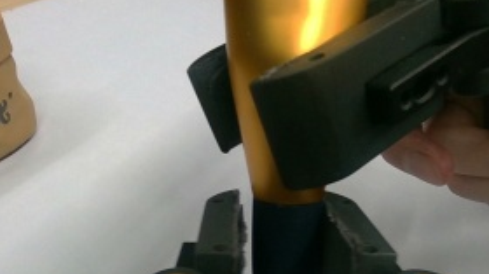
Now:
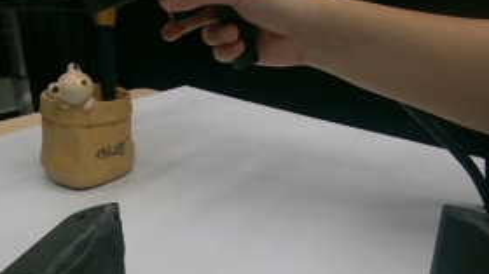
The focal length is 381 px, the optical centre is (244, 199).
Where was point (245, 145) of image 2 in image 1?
hidden
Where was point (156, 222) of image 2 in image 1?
[58, 247]
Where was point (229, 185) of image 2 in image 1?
[180, 161]
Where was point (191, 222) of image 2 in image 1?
[113, 243]
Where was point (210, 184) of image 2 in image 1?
[152, 159]
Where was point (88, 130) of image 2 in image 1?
out of view
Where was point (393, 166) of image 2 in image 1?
hidden
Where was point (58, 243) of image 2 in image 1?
on the gripper
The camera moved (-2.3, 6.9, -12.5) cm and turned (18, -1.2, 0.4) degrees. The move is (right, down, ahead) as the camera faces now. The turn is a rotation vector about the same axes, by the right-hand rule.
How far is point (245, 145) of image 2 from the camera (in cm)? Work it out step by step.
Match in image 1: hidden, so can't triangulate
Depth: about 47.5 cm
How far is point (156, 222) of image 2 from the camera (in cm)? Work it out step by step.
Match in image 1: (58, 247)
Lens distortion: small
Without the rotation = (58, 247) rotated by (-18, 1.2, -0.4) degrees = (51, 378)
Disparity in y = 378 - 222 = 156 px
Pixels from centre = 378 - 199 = 179 px
Depth = (focal length * move down - pixels from centre * move ahead) / disparity = (381 * 6.9 - 179 * (-12.5)) / 156 = (2628.9 - (-2237.5)) / 156 = 4866.4 / 156 = 31.2 cm
